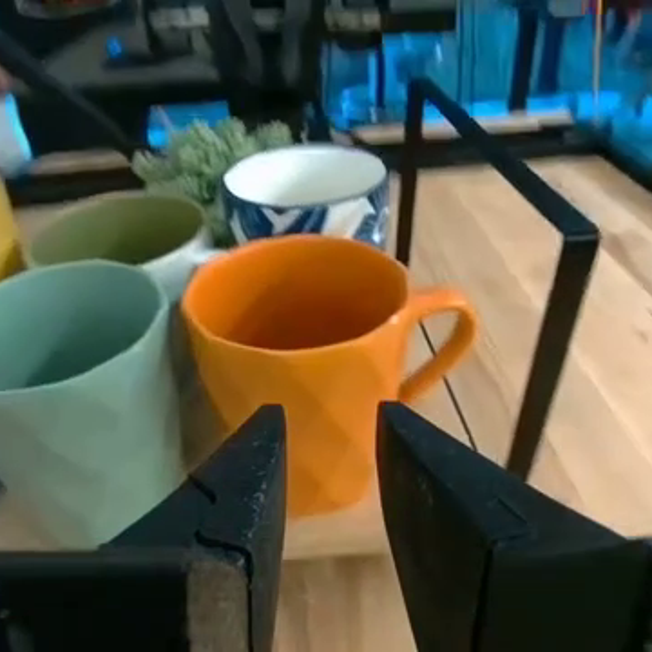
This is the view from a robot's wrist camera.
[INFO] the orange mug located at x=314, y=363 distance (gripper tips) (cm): 8.7
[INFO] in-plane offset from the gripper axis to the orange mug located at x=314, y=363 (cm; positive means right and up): (0.1, -2.5)
